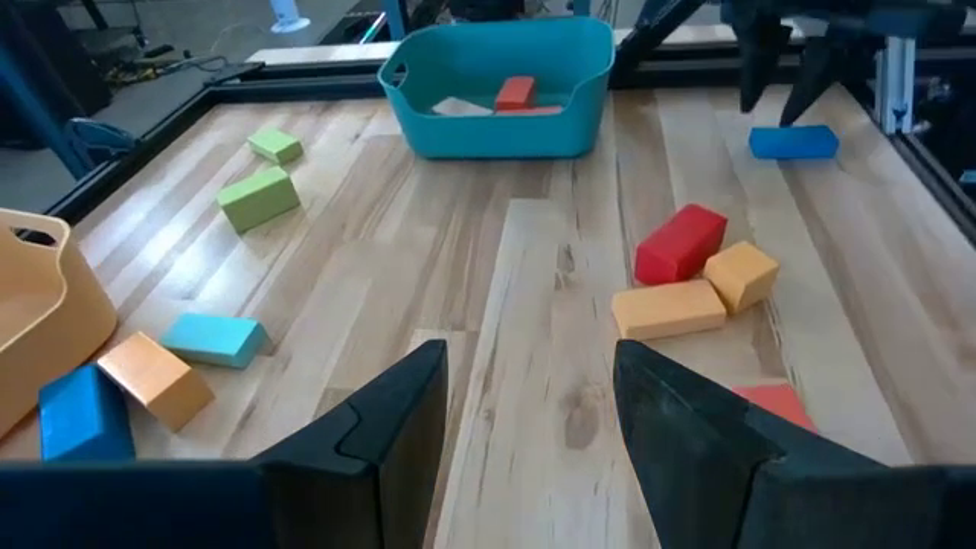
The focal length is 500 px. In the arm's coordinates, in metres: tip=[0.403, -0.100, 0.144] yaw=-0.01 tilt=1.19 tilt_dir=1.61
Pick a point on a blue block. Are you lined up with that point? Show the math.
Blue block: pixel (86, 435)
Where the gripper would land if lowered straight down: below the picture
Error right in the picture ≈ -0.239 m
Error up in the picture ≈ 0.067 m
Picture right, in the arm's axes = (cos(yaw), sin(yaw)) = (cos(-0.01), sin(-0.01)) = (1.000, -0.010)
Picture up, in the arm's axes = (-sin(yaw), cos(yaw)) = (0.010, 1.000)
Move = error right × picture right + error up × picture up = -0.239 × (1.000, -0.010) + 0.067 × (0.010, 1.000) = (-0.238, 0.069) m
New position = tip + move = (0.403, -0.100) + (-0.238, 0.069) = (0.165, -0.031) m
Distance to move = √((-0.238)² + 0.069²) = 0.248 m
Lined up (within 0.02 m)? 0.248 ≥ 0.02, so no
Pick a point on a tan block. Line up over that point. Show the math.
Tan block: pixel (157, 378)
Where the gripper would land if lowered straight down: below the picture
Error right in the picture ≈ -0.215 m
Error up in the picture ≈ 0.100 m
Picture right, in the arm's axes = (cos(yaw), sin(yaw)) = (cos(-0.01), sin(-0.01)) = (1.000, -0.010)
Picture up, in the arm's axes = (-sin(yaw), cos(yaw)) = (0.010, 1.000)
Move = error right × picture right + error up × picture up = -0.215 × (1.000, -0.010) + 0.100 × (0.010, 1.000) = (-0.214, 0.102) m
New position = tip + move = (0.403, -0.100) + (-0.214, 0.102) = (0.189, 0.002) m
Distance to move = √((-0.214)² + 0.102²) = 0.237 m
Lined up before moving (within 0.02 m)? 0.237 ≥ 0.02, so no
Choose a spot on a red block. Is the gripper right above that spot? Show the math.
Red block: pixel (676, 250)
Where the gripper would land if lowered straight down: below the picture
Error right in the picture ≈ 0.092 m
Error up in the picture ≈ 0.172 m
Picture right, in the arm's axes = (cos(yaw), sin(yaw)) = (cos(-0.01), sin(-0.01)) = (1.000, -0.010)
Picture up, in the arm's axes = (-sin(yaw), cos(yaw)) = (0.010, 1.000)
Move = error right × picture right + error up × picture up = 0.092 × (1.000, -0.010) + 0.172 × (0.010, 1.000) = (0.094, 0.171) m
New position = tip + move = (0.403, -0.100) + (0.094, 0.171) = (0.497, 0.071) m
Distance to move = √(0.094² + 0.171²) = 0.195 m
Lined up (within 0.02 m)? 0.195 ≥ 0.02, so no
